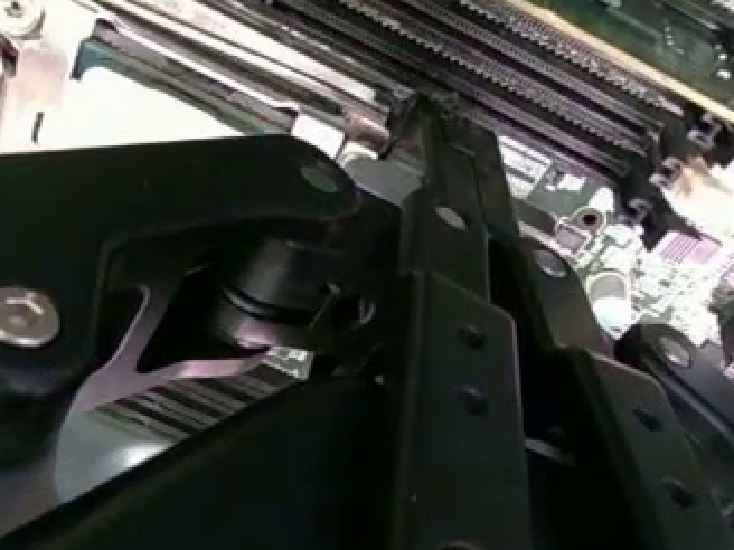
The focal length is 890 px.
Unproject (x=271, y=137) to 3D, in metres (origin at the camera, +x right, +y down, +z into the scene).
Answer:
(-0.012, -0.018, 0.116)

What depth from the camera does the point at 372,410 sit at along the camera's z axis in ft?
0.293

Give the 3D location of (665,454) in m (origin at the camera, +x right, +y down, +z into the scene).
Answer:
(0.030, 0.018, 0.091)

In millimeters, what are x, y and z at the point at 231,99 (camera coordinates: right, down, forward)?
(-25, -33, 166)

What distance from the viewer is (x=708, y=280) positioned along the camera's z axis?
0.181 metres

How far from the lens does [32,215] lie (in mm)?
85

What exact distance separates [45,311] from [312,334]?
44 mm

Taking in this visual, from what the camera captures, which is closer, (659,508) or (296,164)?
(659,508)

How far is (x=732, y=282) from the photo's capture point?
0.591 feet

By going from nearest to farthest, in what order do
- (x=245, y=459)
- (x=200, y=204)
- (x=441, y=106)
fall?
(x=245, y=459) → (x=200, y=204) → (x=441, y=106)

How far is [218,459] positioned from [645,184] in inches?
4.10

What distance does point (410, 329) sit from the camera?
91 millimetres

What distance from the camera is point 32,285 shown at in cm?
7.8

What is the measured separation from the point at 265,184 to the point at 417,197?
25 mm

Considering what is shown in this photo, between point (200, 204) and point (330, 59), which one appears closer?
point (200, 204)

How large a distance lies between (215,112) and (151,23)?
2.0 centimetres

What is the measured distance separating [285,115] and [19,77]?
0.168ft

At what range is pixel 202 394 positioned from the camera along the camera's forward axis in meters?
0.233

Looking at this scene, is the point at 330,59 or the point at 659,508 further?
the point at 330,59

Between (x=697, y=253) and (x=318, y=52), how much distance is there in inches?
3.33

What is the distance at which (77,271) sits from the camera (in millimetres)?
82

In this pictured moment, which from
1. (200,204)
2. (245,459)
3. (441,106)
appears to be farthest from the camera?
(441,106)

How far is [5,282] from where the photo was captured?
77 millimetres
